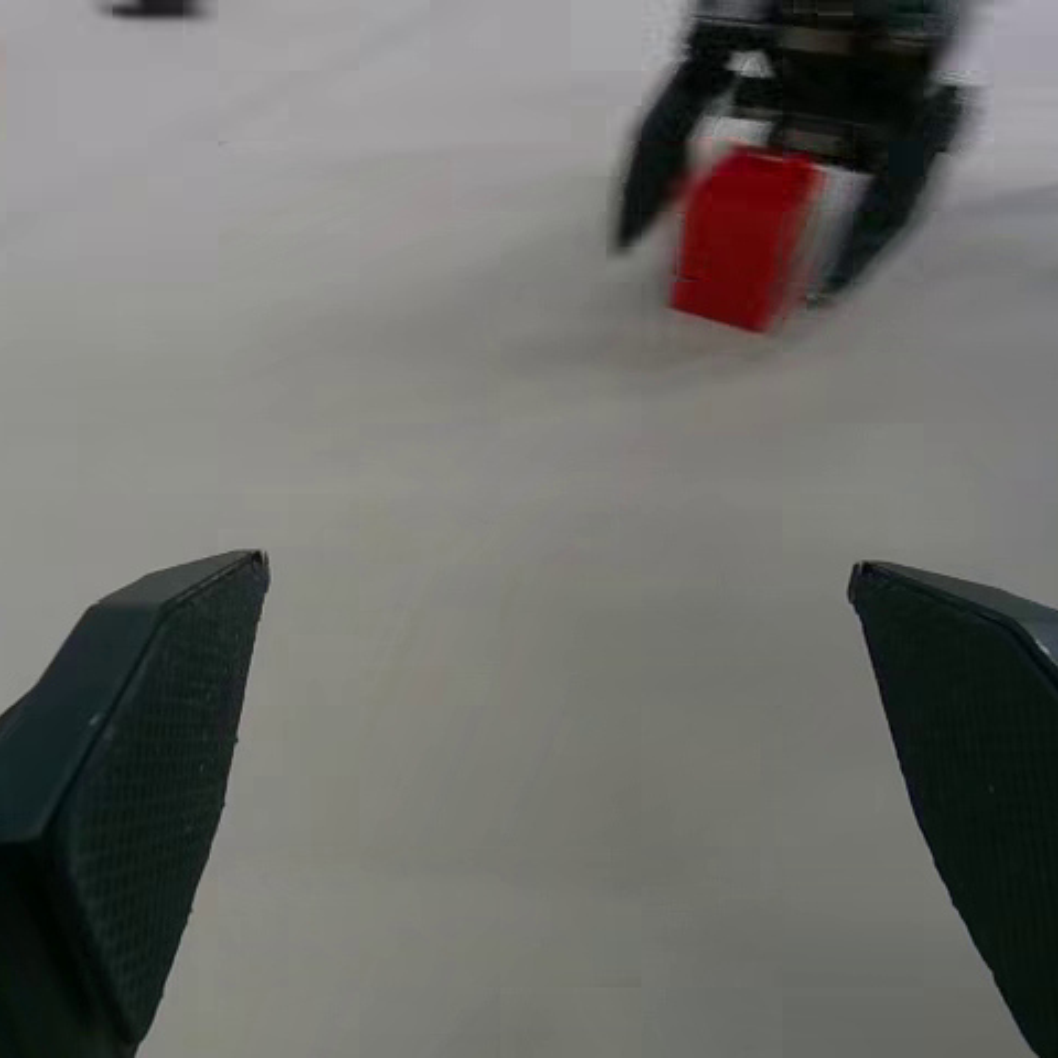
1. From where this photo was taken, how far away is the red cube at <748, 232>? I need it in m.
~0.251 metres
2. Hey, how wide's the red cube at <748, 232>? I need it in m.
~0.036 metres
